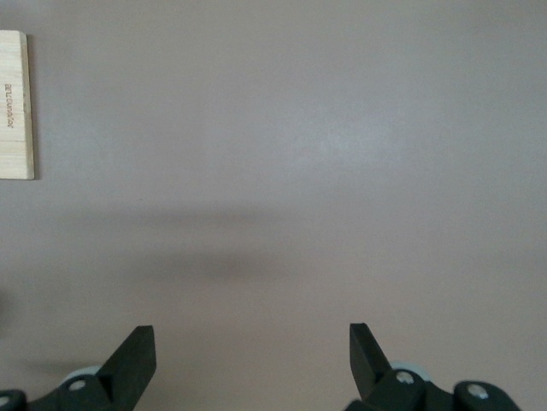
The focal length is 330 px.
Looking through the camera, the table at (251, 351) is about 595 millimeters away.
The estimated depth of the spot at (238, 195) from the camera is 565 millimeters.
From the viewpoint of this photo, the spot at (498, 110) is 541 millimeters away.
The range from the camera to the spot at (147, 229) is 575 millimeters.
The range from the camera to the spot at (207, 134) is 555 millimeters.
The distance of the spot at (238, 195) from the table at (251, 351) is about 282 millimeters.
From the lens, the spot at (318, 20) is about 531 millimeters away.
